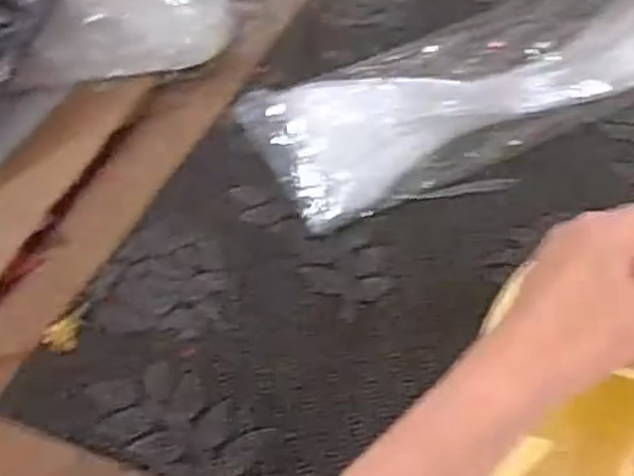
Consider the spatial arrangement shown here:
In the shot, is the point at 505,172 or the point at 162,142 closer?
the point at 505,172

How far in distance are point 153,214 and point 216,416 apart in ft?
0.557

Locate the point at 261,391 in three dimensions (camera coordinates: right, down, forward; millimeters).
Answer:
(-32, 91, 465)

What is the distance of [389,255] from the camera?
50.0 cm

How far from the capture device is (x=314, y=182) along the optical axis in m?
0.541

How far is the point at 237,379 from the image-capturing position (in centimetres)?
47.2

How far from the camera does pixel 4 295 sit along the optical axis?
1.754 ft

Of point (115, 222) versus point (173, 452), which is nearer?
point (173, 452)

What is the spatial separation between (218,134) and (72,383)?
0.692 ft

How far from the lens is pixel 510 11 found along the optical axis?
0.640 metres

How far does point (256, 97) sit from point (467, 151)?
0.572 feet

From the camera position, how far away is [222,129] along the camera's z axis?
595 millimetres

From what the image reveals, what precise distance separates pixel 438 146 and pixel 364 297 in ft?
0.460

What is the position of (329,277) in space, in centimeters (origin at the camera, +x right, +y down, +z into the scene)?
(0.8, 2.6, 50.4)

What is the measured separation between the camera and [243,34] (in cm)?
66.0

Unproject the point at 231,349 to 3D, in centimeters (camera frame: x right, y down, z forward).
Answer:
(-5.2, 6.9, 48.6)

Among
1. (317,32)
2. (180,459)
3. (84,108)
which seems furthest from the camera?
(317,32)

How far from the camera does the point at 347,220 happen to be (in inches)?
20.77

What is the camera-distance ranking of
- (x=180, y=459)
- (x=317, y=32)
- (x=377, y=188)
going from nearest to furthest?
(x=180, y=459), (x=377, y=188), (x=317, y=32)

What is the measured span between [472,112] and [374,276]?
6.48 inches

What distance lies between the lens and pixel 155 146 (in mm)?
628

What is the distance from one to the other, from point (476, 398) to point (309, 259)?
0.213 metres

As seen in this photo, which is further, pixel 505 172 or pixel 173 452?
pixel 505 172
